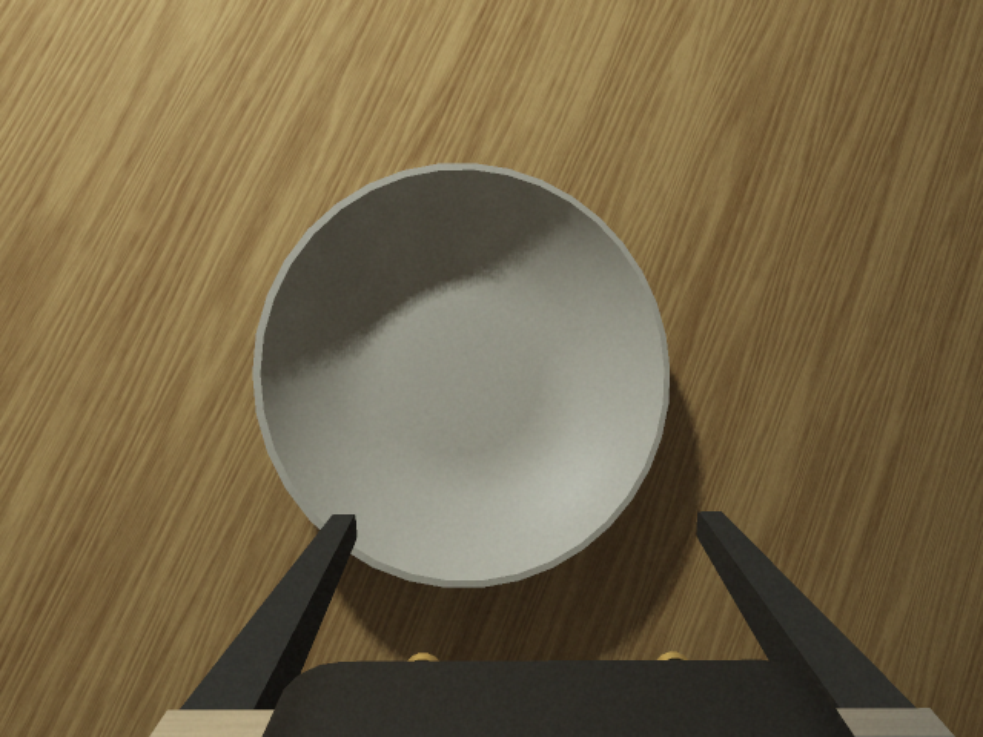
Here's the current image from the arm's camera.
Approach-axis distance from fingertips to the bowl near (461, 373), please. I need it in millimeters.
Measured along the approach axis, the fingertips are short of the bowl near (461, 373) by 145 millimetres.
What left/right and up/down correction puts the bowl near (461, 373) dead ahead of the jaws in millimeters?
The gripper is lined up with the bowl near (461, 373) once it moves 25 millimetres to the left and 3 millimetres up.
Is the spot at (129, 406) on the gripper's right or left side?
Horizontally, the spot at (129, 406) is offset from the gripper to the left.
